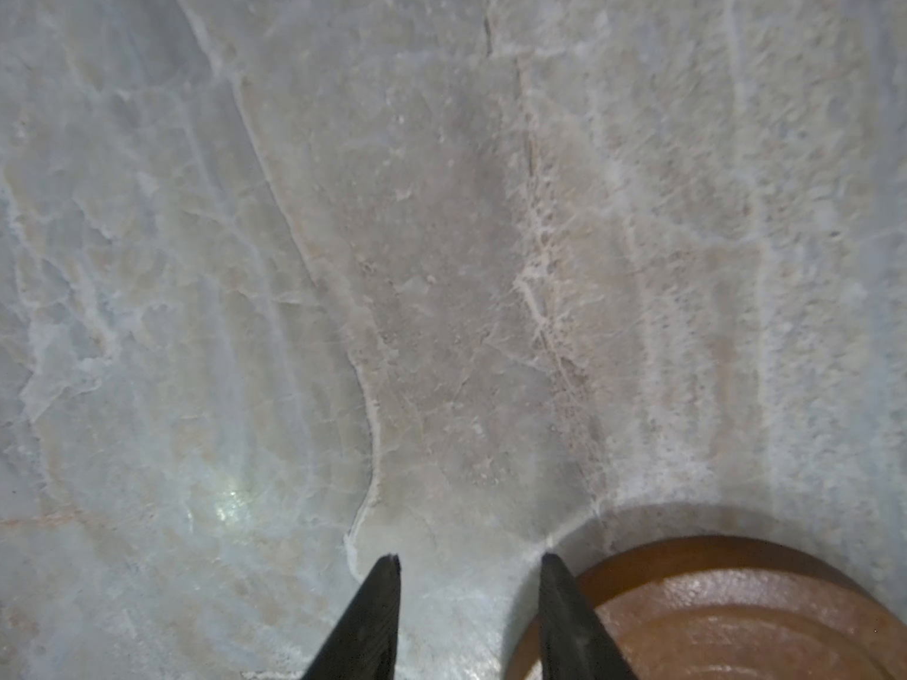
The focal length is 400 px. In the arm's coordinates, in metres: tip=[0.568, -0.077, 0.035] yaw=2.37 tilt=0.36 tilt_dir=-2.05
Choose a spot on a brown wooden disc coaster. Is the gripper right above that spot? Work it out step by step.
Brown wooden disc coaster: at (712, 608)
Where the gripper would land: (470, 547)
Gap right in the picture: about 0.057 m
Gap up in the picture: about -0.006 m
Picture right, in the arm's axes = (cos(yaw), sin(yaw)) = (cos(2.37), sin(2.37)) = (-0.717, 0.697)
Picture up, in the arm's axes = (-sin(yaw), cos(yaw)) = (-0.697, -0.717)
Move = gap right * picture right + gap up * picture up = 0.057 * (-0.717, 0.697) + (-0.006) * (-0.697, -0.717) = (-0.037, 0.044) m
New position = tip + move = (0.568, -0.077) + (-0.037, 0.044) = (0.531, -0.033) m
Length of the move = sqrt((-0.037)^2 + 0.044^2) = 0.057 m
Lined up (within 0.02 m)? 0.057 >= 0.02, so no
